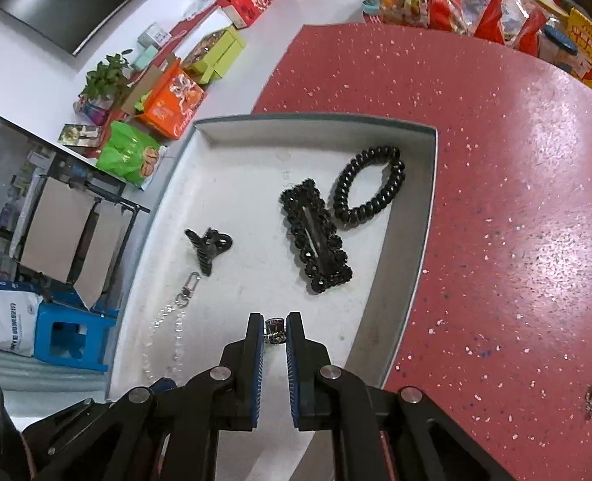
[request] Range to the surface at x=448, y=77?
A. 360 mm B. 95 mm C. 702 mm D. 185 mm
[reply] D.
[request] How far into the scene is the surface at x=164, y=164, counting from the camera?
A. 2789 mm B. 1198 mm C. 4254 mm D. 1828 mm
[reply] B.
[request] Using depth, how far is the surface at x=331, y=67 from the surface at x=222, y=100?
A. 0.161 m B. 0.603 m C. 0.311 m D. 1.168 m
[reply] D.
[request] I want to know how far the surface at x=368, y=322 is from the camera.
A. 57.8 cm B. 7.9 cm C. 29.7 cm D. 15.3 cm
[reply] D.
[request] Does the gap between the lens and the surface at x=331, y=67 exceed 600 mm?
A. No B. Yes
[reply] A.
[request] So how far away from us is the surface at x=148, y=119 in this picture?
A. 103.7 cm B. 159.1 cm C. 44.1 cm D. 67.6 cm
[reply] A.
